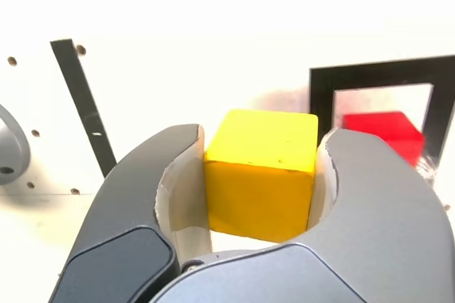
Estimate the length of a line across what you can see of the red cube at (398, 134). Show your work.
Physical size ≈ 4.9 cm
Edges: (359, 113), (422, 147)
Size in the image = √((422 - 359)² + (147 - 113)²) = 72 px
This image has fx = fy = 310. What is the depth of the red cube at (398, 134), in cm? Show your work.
Depth = focal length · physical size / size in the image = 310 · 4.9 / 72 = 21.1 cm
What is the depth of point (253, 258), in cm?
6.1
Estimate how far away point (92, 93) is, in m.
0.256
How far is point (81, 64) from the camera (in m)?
0.244
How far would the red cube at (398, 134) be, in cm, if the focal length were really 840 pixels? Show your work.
Depth = focal length · physical size / size in the image = 840 · 4.9 / 72 = 57.2 cm
